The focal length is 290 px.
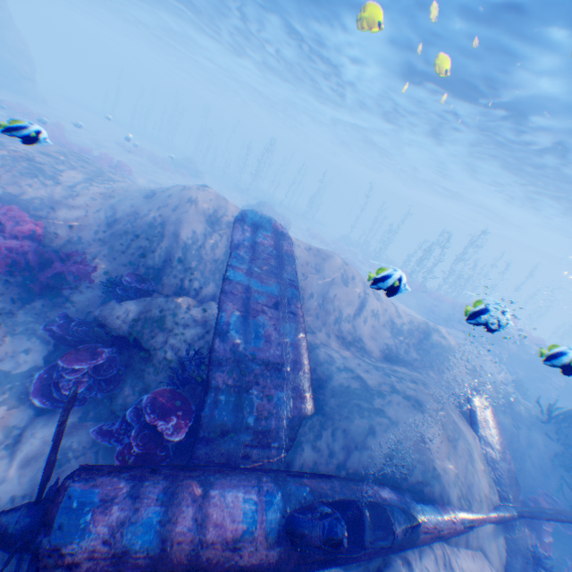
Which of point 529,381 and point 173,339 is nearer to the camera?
point 173,339

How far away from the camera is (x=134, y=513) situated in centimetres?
364

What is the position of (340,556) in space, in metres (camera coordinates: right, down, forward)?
(0.86, 4.25, 4.49)

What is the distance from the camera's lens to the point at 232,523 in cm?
396

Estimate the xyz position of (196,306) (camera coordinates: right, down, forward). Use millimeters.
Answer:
(-2593, 581, 8258)

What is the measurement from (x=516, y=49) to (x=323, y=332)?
12818 mm

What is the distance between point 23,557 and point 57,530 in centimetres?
106

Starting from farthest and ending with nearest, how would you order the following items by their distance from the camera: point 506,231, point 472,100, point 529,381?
point 506,231 > point 529,381 > point 472,100

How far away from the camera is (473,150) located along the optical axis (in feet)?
72.6

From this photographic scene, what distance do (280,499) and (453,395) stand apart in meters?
5.97

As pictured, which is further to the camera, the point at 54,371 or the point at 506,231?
the point at 506,231

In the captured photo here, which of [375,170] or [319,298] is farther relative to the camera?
[375,170]

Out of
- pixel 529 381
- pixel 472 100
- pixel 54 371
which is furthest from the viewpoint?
pixel 529 381

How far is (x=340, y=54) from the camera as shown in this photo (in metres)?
17.6

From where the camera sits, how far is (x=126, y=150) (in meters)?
29.1

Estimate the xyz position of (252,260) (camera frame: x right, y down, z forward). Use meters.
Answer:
(-0.85, -0.64, 7.22)

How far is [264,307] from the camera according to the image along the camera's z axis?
691 centimetres

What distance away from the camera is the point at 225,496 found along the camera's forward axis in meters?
4.16

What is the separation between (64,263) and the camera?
7.53m

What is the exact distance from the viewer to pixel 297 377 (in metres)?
6.65

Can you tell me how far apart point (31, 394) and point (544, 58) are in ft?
60.3

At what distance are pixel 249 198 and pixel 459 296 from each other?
29781 millimetres

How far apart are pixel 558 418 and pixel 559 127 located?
13.5m
